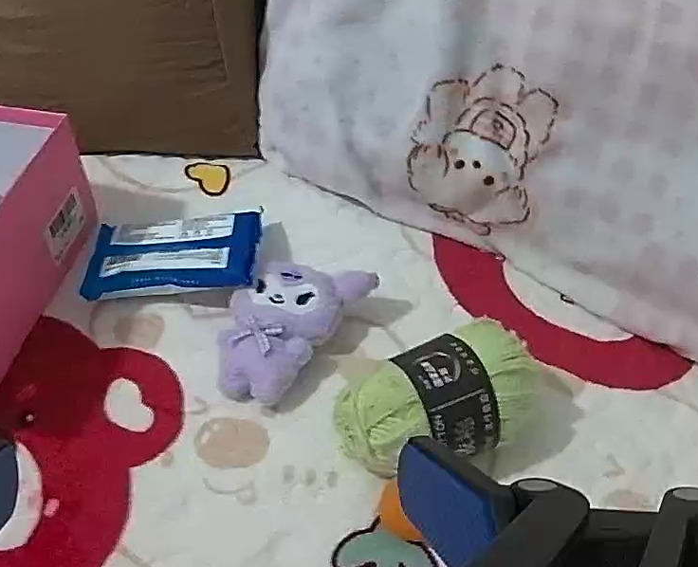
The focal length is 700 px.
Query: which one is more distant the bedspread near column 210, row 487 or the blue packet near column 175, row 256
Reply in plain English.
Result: Of the bedspread near column 210, row 487 and the blue packet near column 175, row 256, the one sitting further away is the blue packet.
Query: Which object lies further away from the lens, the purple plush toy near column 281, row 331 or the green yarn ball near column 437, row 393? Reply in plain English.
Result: When the purple plush toy near column 281, row 331 and the green yarn ball near column 437, row 393 are compared by camera distance, the farther is the purple plush toy.
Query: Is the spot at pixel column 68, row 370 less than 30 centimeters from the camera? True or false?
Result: false
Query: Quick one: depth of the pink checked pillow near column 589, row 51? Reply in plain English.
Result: Seen from the camera, the pink checked pillow near column 589, row 51 lies at a depth of 42.5 centimeters.
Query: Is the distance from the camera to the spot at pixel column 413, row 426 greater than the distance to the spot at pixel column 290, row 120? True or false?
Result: false
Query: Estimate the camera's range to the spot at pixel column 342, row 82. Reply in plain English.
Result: Looking through the camera, the spot at pixel column 342, row 82 is about 49.8 centimeters away.
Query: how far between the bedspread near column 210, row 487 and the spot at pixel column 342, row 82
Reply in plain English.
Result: The bedspread near column 210, row 487 and the spot at pixel column 342, row 82 are 29.1 centimeters apart.
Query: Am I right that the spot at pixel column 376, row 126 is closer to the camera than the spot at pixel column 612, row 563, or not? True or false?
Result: false
